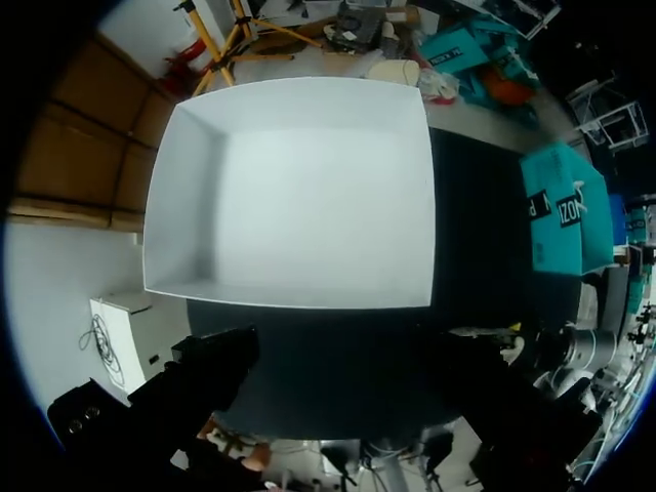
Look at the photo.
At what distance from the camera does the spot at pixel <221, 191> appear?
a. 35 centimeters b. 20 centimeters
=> a
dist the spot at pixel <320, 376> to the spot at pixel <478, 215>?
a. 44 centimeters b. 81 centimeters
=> a
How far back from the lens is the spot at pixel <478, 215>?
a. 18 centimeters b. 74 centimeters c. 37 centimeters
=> c
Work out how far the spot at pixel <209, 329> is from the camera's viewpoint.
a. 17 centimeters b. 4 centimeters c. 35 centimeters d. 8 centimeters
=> c
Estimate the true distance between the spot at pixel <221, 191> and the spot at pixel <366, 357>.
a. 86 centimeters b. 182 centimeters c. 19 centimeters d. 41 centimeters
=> d
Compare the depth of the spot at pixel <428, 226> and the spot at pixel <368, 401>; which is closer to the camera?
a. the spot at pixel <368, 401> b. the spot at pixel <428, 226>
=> b
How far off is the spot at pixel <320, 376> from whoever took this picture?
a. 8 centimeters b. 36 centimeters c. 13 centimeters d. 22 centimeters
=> b
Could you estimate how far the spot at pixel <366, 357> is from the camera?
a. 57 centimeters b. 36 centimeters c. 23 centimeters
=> b
